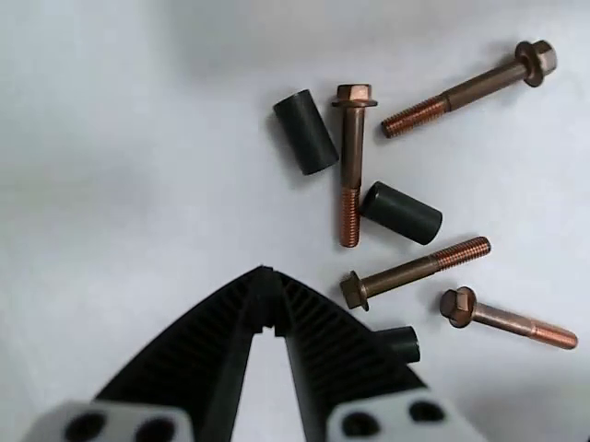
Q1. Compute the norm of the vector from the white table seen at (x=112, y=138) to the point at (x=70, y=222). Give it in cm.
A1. 4.7 cm

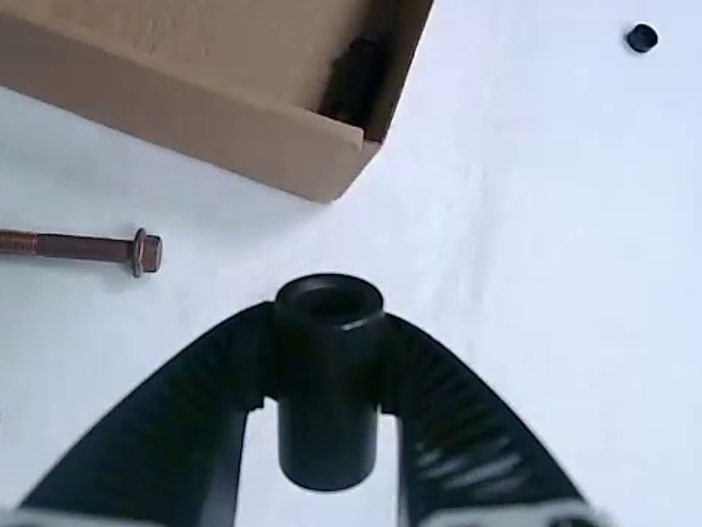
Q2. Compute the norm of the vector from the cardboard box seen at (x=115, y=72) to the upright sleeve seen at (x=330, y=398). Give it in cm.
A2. 17.7 cm

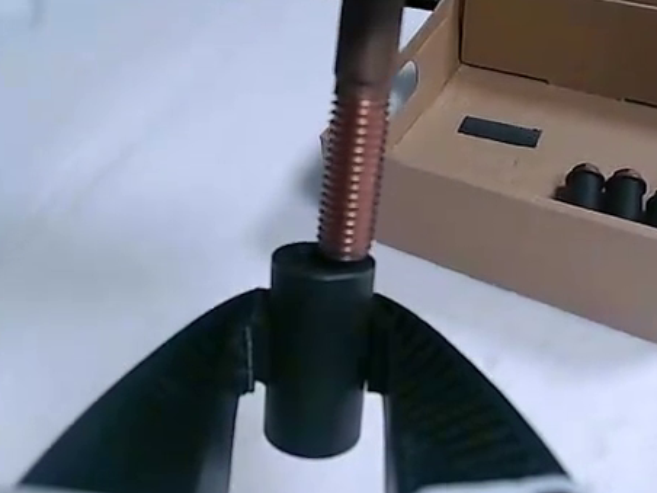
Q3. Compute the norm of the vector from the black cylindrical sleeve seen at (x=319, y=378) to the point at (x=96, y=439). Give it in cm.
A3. 4.9 cm

